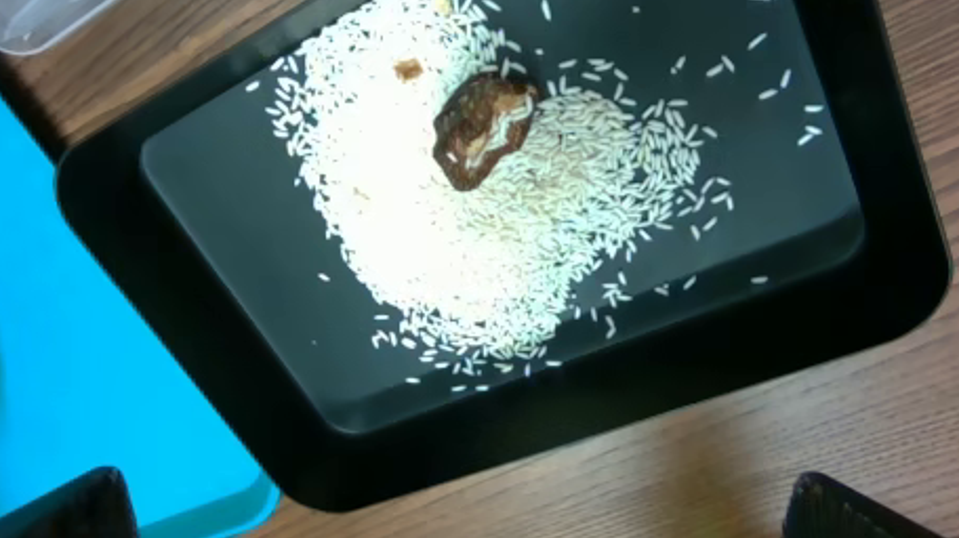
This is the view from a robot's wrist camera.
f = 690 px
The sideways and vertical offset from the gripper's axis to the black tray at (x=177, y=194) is 0.117 m to the left and 0.022 m down.
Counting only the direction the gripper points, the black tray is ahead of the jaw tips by 0.196 m.
